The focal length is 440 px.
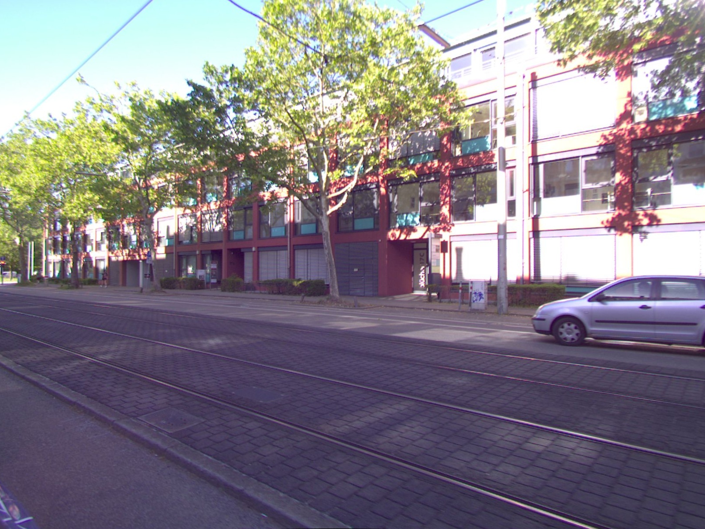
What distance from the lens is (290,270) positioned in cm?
2886

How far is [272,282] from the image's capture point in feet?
90.0

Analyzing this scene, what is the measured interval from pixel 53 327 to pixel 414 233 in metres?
16.5

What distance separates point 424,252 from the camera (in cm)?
2723

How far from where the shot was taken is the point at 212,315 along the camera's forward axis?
15.4 m

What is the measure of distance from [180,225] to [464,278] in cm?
2682

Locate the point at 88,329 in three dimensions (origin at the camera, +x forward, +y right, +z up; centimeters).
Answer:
(1080, -662, -157)

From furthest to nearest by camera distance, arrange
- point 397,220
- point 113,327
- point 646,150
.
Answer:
point 397,220, point 646,150, point 113,327

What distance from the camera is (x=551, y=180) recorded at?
74.9 ft

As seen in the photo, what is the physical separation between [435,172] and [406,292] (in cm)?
705

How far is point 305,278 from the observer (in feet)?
92.8

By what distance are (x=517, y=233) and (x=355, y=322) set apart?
9.72 meters

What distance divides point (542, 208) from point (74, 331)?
17677 mm

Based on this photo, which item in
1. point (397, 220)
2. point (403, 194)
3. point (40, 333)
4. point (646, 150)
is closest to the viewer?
point (40, 333)

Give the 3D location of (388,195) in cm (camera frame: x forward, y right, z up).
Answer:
(2431, 198, 372)

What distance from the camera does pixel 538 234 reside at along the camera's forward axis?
19096 millimetres

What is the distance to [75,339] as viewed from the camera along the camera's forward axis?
28.9 ft

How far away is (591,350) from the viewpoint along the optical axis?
28.2 ft

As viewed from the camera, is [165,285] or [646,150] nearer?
[646,150]

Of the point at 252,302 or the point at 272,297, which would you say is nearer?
the point at 252,302

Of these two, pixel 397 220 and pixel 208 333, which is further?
pixel 397 220

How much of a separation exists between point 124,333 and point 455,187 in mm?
16680

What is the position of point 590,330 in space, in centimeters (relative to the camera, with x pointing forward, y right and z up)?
(886, 469, -126)
